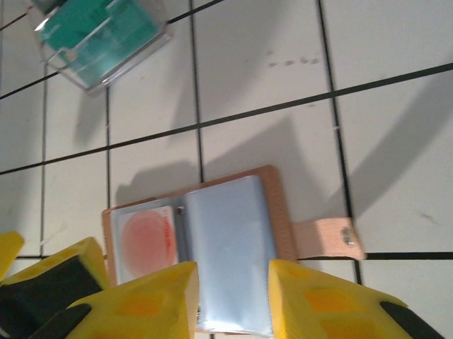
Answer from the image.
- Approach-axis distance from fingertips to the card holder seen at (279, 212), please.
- 8.3 cm.
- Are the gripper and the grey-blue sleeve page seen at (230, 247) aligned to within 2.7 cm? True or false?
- False.
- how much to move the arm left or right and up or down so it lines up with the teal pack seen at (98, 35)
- Left 11.0 cm, up 7.2 cm.
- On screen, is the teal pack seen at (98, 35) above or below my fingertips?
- Above.
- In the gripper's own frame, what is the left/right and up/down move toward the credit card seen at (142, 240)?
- Left 6.8 cm, down 7.2 cm.
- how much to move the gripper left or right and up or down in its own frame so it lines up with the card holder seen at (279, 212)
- Right 3.2 cm, down 3.1 cm.
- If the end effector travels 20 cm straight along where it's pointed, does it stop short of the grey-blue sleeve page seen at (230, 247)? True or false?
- False.
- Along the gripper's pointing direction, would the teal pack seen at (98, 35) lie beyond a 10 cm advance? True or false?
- True.
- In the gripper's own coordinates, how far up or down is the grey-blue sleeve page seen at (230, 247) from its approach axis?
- Down 5.8 cm.
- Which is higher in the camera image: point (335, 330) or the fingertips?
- The fingertips.
